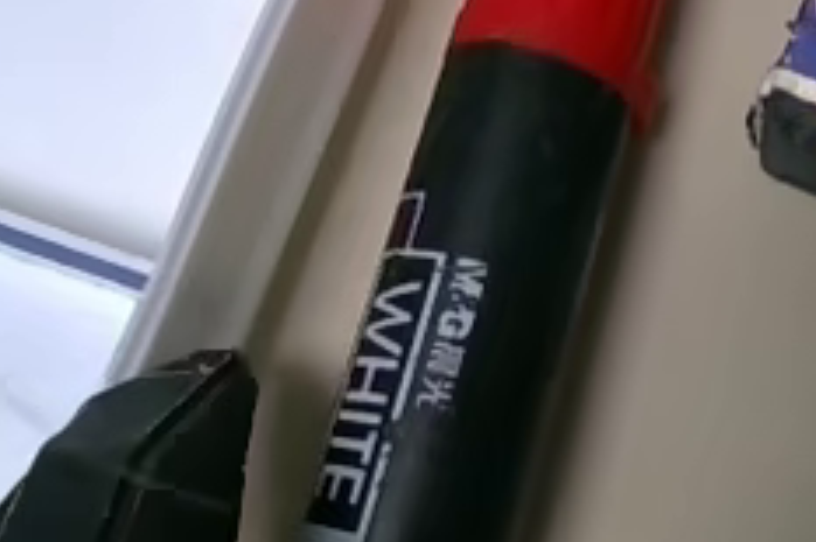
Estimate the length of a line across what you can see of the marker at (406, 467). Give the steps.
True size ≈ 1.7 cm
Edge pixels: (326, 444), (517, 500)
Size in pixels = √((517 − 326)² + (500 − 444)²) = 199 px
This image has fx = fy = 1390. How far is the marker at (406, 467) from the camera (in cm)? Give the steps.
Distance = focal length × true size / size in pixels = 1390 × 1.7 / 199 = 11.9 cm
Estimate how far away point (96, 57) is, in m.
0.138
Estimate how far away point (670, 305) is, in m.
0.131
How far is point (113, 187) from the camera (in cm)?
13.4
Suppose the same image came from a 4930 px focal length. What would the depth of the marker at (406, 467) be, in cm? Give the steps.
Distance = focal length × true size / size in pixels = 4930 × 1.7 / 199 = 42.1 cm
